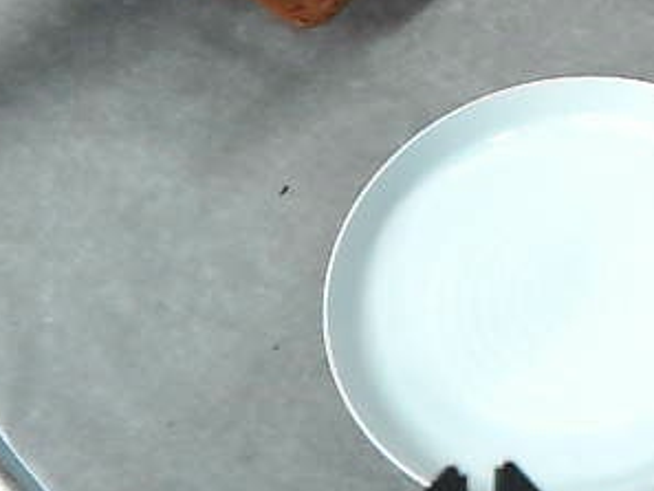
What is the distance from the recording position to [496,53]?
447mm

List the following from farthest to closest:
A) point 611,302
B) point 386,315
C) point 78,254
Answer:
point 78,254 → point 386,315 → point 611,302

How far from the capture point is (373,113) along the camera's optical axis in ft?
1.486

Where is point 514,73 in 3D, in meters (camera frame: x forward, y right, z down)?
(0.438, 0.083, -0.077)

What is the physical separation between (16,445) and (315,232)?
5.81 inches

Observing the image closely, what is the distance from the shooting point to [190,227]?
1.491 ft

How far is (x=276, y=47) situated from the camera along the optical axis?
0.495m

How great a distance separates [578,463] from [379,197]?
0.138 meters

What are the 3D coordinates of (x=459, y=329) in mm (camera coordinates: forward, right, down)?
(379, 50, 32)

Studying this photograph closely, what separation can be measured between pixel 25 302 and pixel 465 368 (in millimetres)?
207

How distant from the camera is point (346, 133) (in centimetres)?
45.3

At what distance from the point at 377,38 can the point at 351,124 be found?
0.051m

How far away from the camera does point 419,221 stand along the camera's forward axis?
0.408m

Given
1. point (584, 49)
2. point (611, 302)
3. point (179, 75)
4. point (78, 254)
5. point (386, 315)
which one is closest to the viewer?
point (611, 302)

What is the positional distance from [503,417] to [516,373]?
0.058 ft

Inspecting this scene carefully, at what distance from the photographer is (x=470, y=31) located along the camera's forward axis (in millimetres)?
459

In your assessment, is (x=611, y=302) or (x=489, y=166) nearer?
(x=611, y=302)

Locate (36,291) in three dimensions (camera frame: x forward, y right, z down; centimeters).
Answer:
(46.5, -12.7, 2.1)

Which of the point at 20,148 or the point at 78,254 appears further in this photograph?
the point at 20,148

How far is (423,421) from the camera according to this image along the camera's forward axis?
0.363m

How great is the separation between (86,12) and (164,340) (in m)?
0.213

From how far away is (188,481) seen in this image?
0.390 meters

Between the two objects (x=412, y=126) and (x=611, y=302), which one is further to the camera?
(x=412, y=126)
